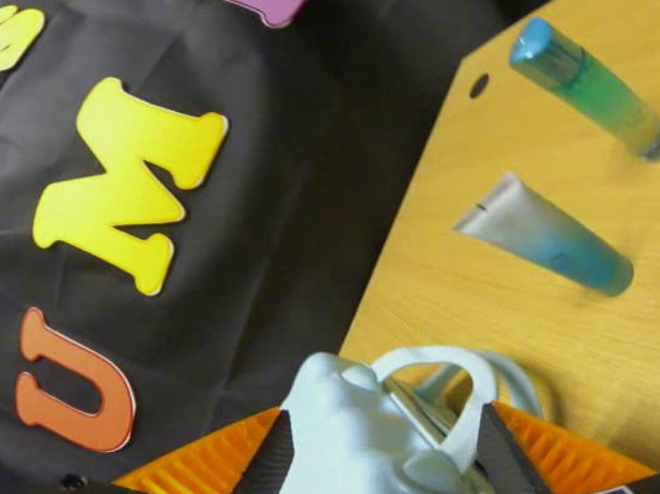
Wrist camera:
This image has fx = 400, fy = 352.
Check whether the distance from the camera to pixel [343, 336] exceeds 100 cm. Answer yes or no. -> no
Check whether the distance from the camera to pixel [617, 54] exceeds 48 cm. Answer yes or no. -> no
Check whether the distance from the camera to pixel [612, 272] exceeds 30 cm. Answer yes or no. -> no
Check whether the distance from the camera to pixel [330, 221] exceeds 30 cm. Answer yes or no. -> yes
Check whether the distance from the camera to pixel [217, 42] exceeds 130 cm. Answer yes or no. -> no
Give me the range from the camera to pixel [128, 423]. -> Its depth is about 59.1 cm.
